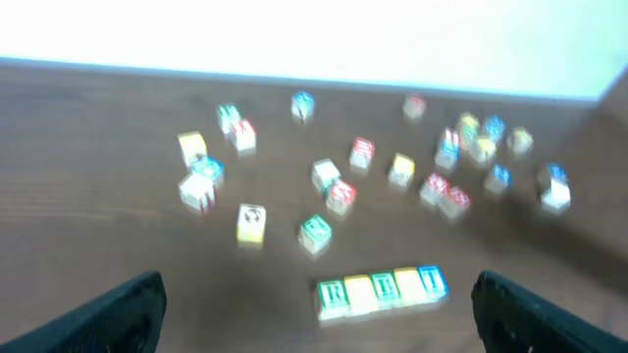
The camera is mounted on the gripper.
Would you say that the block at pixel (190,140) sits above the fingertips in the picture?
yes

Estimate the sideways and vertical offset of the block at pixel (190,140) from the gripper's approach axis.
left: 6.9in; down: 3.1in

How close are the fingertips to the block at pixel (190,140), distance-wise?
roughly 15.7in

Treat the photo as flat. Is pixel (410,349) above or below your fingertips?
below

